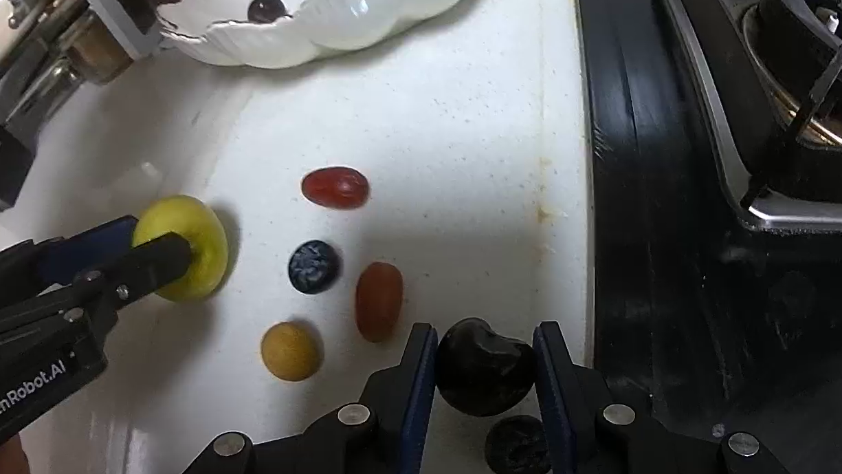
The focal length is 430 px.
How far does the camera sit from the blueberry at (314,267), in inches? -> About 6.1 in.
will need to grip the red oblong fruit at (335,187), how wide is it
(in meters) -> About 0.019 m.
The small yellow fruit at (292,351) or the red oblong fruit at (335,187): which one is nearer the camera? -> The small yellow fruit.
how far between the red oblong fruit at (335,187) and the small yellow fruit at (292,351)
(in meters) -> About 0.071 m.
